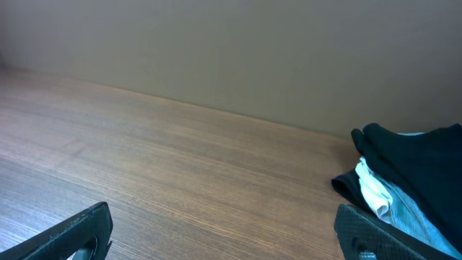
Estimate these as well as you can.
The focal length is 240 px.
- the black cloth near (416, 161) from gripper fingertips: 42 cm.
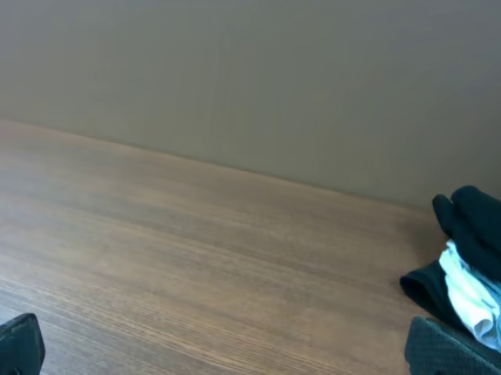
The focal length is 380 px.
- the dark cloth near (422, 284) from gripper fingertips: 36 cm.
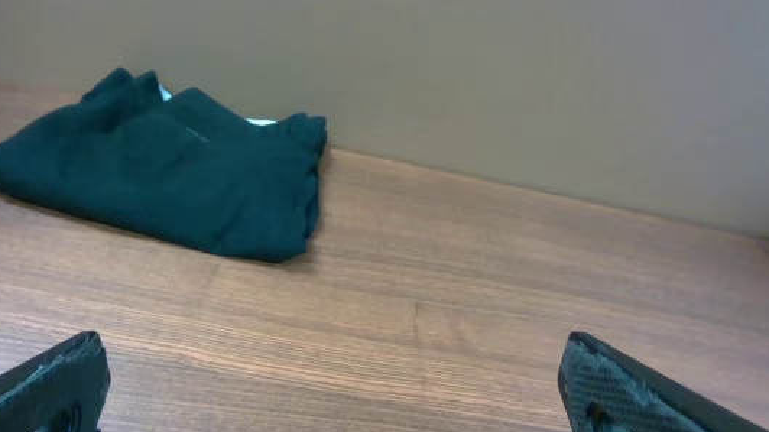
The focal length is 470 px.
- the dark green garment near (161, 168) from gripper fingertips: 38 cm.
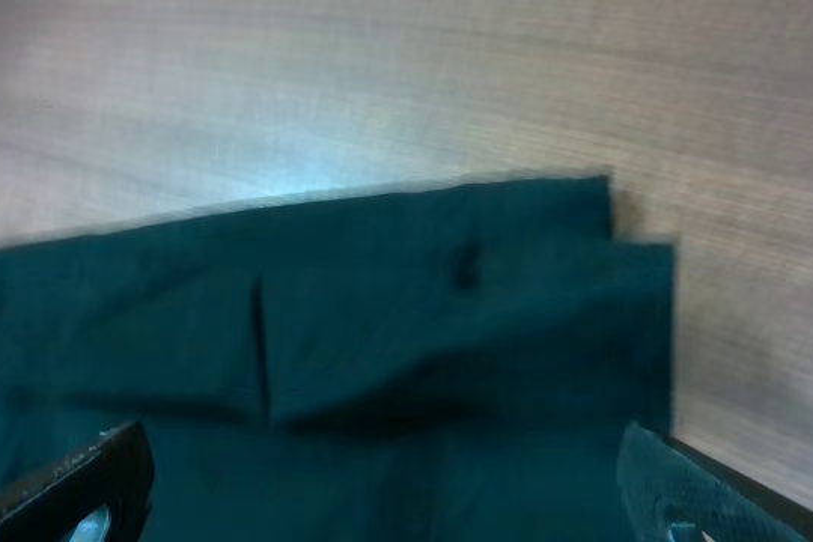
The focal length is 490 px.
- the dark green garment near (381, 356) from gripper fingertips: 12 cm.
